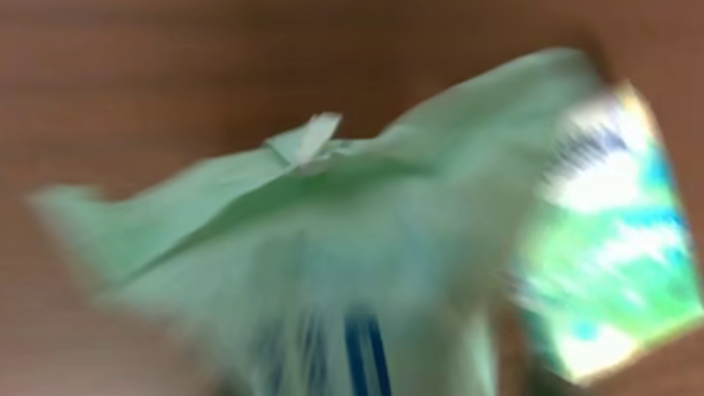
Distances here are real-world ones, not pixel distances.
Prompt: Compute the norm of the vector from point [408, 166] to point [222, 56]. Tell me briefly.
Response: 6.1 cm

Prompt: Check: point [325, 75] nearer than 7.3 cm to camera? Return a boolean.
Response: false

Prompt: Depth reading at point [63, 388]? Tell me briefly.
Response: 15.2 cm from the camera.

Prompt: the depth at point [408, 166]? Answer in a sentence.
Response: The depth is 15.8 cm.

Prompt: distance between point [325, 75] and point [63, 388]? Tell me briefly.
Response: Around 11.4 cm, point to point.

